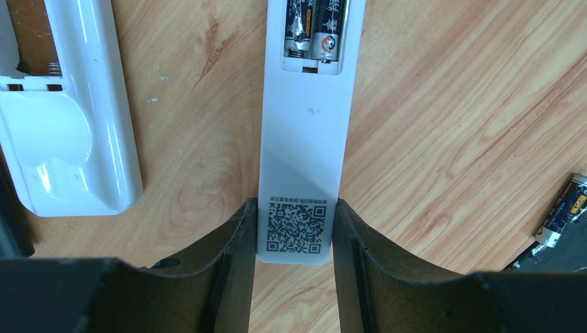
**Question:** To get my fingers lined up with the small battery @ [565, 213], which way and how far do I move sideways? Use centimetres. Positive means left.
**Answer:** -15

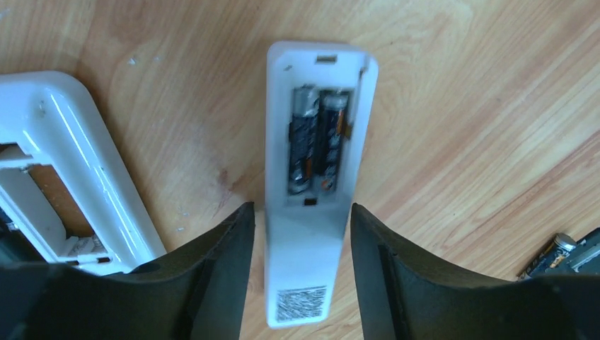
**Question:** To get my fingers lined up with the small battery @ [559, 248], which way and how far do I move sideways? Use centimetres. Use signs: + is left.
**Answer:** -15

